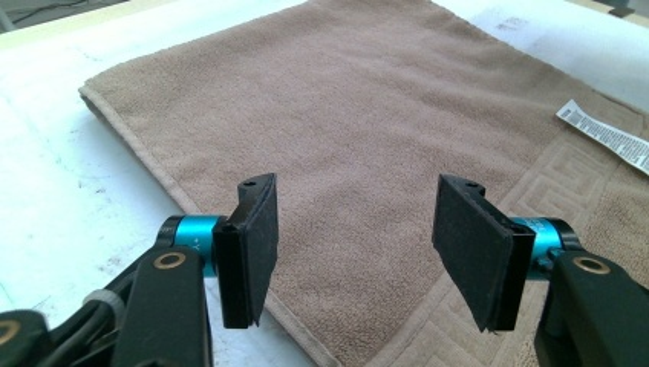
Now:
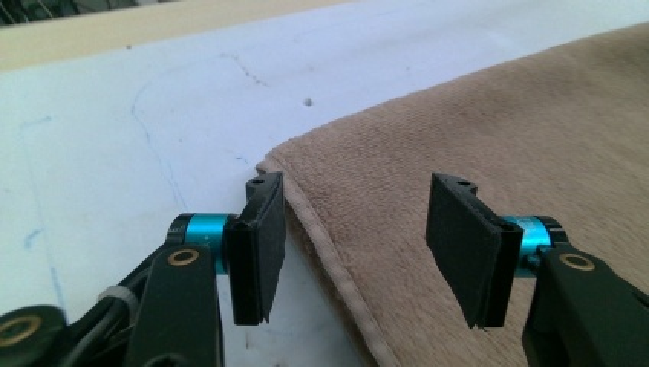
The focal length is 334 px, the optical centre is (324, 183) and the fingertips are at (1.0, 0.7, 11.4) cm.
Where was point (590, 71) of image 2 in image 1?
[333, 11]
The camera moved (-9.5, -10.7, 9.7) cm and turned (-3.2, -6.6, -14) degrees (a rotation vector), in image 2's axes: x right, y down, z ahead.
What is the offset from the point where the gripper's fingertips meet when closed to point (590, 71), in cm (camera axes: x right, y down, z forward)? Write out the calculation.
Same point in image 1: (333, 11)
Lens distortion: small
Corrected for the turn = (333, 11) rotated by (3.2, 6.6, 14) degrees = (418, -4)
Parallax in x = 418 - 590 = -172 px
Pixels from centre = 418 - 324 = 94 px
Depth = (focal length * move right - pixels from centre * move ahead) / parallax = (334 * (-9.5) - 94 * 9.7) / (-172) = (-3173 - 911.8) / (-172) = -4084.8 / (-172) = 23.7 cm
Right of the camera ~ 19.1 cm
Down from the camera ~ -8.1 cm
From the fingertips = (right, down, depth) - fingertips = (19.1, -8.1, 23.7) - (1.0, 0.7, 11.4) = (18.1, -8.8, 12.3) cm
Would closing now pinch that exact spot? no
